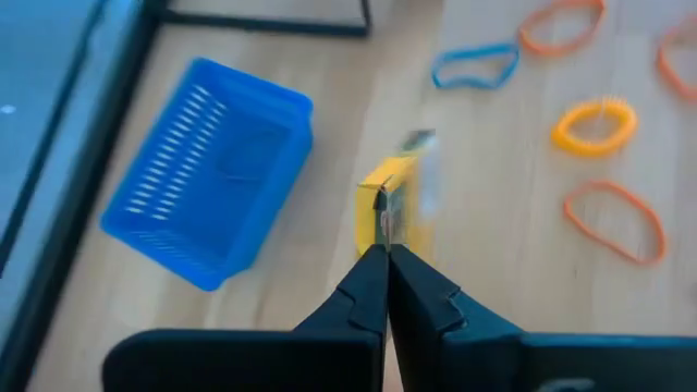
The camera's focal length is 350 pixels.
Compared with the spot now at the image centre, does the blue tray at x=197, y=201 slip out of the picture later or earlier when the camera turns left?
Later.
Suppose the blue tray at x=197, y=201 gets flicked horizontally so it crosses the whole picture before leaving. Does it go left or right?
Right.
